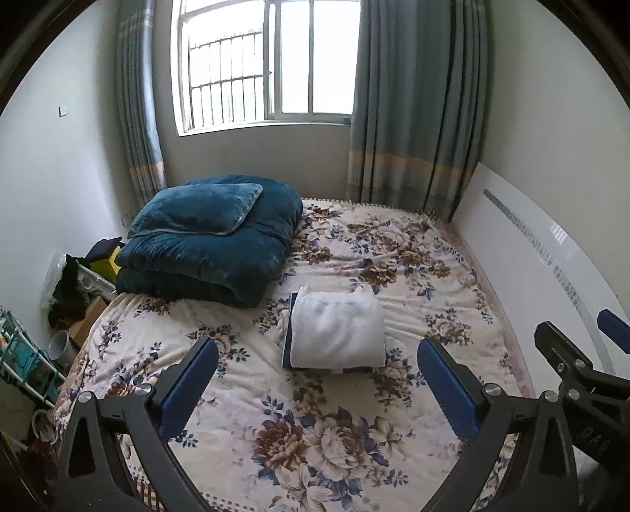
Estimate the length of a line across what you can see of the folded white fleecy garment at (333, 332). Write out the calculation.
Actual size ≈ 23.9 cm
Edges: (333, 373), (334, 291)
Apparent size = √((334 - 333)² + (373 - 291)²) = 82 px
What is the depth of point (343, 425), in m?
0.554
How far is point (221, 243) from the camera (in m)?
0.815
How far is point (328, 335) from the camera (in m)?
0.616
